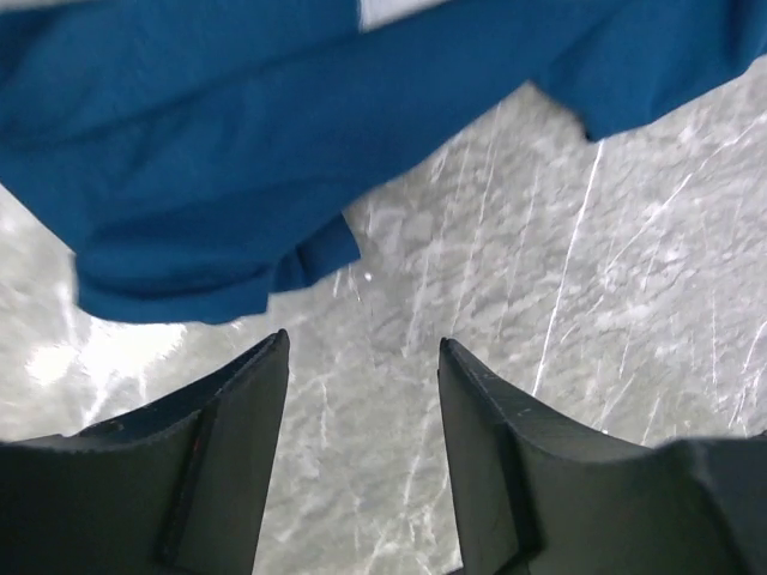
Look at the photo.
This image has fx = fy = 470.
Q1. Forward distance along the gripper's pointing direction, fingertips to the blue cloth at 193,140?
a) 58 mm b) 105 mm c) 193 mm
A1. b) 105 mm

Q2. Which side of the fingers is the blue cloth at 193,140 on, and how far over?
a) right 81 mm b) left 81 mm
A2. b) left 81 mm

